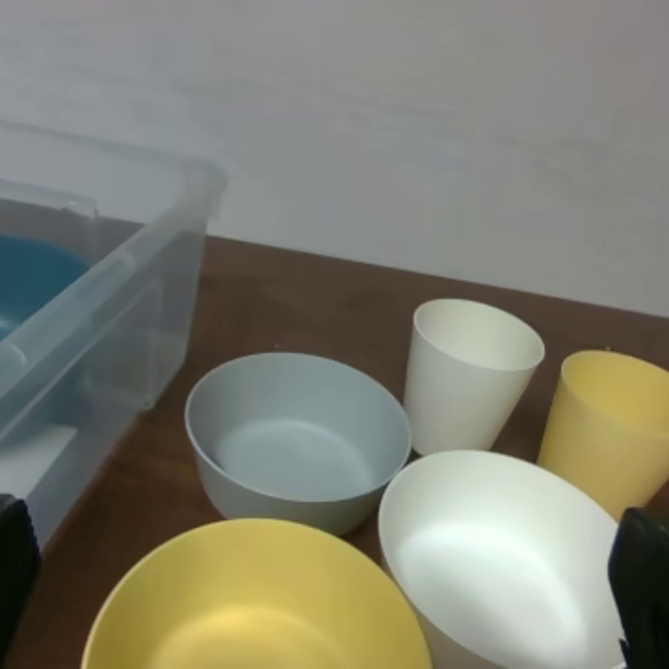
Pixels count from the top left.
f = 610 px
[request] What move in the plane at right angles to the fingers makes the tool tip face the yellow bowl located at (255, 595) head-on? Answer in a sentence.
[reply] The in-plane displacement between the gripper axis and the yellow bowl located at (255, 595) amounts to 1.0 inches to the left and 5.6 inches down.
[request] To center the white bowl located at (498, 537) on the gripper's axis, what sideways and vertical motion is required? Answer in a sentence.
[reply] The in-plane displacement from the gripper axis to the white bowl located at (498, 537) amounts to 3.8 inches to the right and 6.3 inches down.
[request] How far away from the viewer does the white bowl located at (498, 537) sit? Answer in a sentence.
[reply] From where the picture was taken, the white bowl located at (498, 537) is about 12.5 inches away.
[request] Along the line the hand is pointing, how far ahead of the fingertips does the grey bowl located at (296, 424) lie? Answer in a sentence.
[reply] In the gripper's forward direction, the gap from the tips to the grey bowl located at (296, 424) measures 9.8 inches.
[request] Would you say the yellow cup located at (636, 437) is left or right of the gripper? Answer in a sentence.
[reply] With respect to the fingers, the yellow cup located at (636, 437) is located on the right.
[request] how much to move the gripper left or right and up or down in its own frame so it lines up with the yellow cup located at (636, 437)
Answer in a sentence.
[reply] The alignment correction needed for the yellow cup located at (636, 437) in the end effector's frame is 6.1 inches to the right and 3.8 inches down.
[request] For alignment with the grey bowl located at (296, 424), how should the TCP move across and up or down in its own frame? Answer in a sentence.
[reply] To center the grey bowl located at (296, 424) on the tool axis, the gripper moves 0.5 inches to the left and 5.5 inches down.
